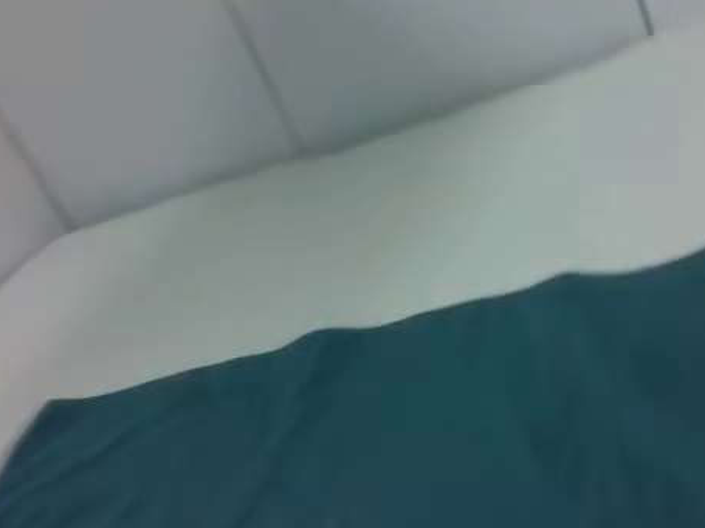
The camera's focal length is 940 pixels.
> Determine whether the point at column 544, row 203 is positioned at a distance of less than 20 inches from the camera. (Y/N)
N.
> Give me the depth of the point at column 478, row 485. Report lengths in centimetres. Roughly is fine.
Approximately 43 centimetres.
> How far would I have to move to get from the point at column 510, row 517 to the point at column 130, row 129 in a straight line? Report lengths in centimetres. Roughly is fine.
Approximately 83 centimetres.
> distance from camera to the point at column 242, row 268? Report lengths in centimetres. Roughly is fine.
Approximately 83 centimetres.
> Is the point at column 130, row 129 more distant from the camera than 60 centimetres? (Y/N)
Y.
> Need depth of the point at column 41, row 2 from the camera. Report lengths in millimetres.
Approximately 1066 millimetres.
